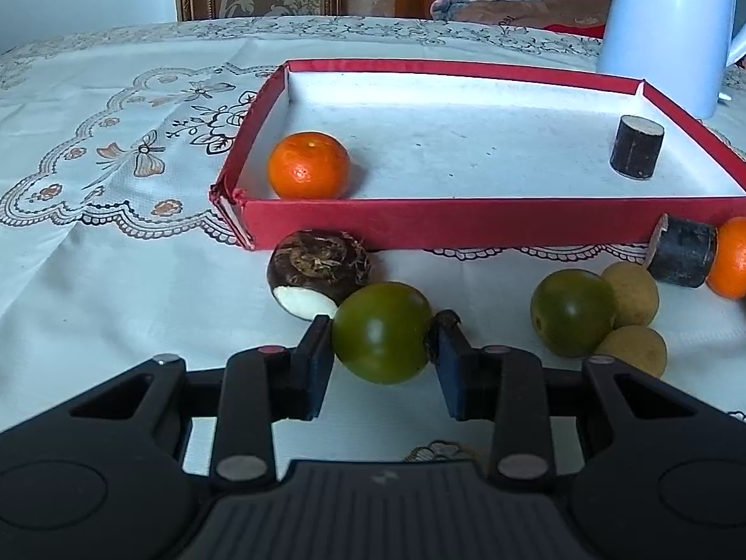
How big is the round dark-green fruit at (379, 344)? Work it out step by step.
True size ≈ 3.2 cm
Edges: (375, 383), (387, 282)
Size in the image = √((387 − 375)² + (383 − 282)²) = 102 px
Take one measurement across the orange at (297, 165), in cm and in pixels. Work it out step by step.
True size ≈ 4.2 cm
Edges: (267, 165), (349, 165)
Size in the image = 349 − 267 = 82 px
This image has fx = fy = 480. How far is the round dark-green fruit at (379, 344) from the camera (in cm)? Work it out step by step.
Depth = focal length × true size ÷ size in the image = 480 × 3.2 ÷ 102 = 15.1 cm
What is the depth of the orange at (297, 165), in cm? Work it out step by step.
Depth = focal length × true size ÷ size in the image = 480 × 4.2 ÷ 82 = 24.6 cm
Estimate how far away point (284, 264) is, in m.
0.19
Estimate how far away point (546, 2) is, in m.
1.32
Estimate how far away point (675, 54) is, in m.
0.41
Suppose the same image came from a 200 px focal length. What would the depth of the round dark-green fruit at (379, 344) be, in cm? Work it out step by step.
Depth = focal length × true size ÷ size in the image = 200 × 3.2 ÷ 102 = 6.3 cm
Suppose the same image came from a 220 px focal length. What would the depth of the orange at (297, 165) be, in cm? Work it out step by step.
Depth = focal length × true size ÷ size in the image = 220 × 4.2 ÷ 82 = 11.3 cm
